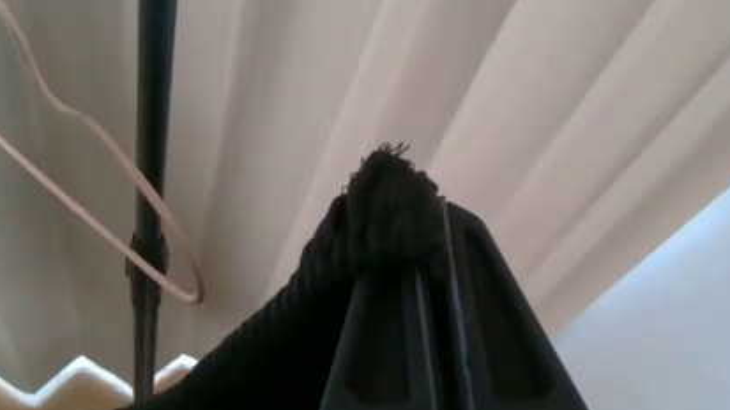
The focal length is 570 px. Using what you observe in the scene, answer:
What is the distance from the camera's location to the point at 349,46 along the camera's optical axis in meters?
0.644

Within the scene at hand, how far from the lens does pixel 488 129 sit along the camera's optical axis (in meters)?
0.776

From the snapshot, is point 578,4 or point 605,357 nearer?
point 578,4

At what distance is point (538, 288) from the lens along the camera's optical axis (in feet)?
4.001

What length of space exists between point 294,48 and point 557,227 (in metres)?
0.608

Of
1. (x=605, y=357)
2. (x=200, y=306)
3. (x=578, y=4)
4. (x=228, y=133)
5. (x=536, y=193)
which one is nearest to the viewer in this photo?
(x=578, y=4)

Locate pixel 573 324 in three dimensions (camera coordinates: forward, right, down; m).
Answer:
(1.405, 0.524, 0.298)

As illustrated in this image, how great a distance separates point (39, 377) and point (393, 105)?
2.887 ft

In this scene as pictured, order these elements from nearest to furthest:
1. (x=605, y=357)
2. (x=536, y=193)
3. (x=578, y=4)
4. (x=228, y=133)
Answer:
(x=578, y=4)
(x=228, y=133)
(x=536, y=193)
(x=605, y=357)

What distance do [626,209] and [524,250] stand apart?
0.195m

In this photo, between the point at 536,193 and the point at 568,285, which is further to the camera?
the point at 568,285

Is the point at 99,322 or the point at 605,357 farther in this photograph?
the point at 605,357

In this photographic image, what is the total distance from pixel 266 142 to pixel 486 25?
1.013 ft

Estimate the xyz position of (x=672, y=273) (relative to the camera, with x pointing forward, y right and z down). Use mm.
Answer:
(1144, 630, 138)

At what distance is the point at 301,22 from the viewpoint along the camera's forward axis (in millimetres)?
628

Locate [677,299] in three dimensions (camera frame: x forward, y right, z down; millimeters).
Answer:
(1125, 632, 190)

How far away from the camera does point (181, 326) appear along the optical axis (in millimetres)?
1148

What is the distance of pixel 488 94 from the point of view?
724 mm

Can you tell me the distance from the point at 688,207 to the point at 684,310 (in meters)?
0.218

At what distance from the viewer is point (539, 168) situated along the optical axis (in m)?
0.873

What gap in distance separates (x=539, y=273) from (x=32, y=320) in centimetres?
93.7

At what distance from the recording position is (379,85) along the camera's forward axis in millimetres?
701

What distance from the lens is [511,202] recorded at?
3.064 feet
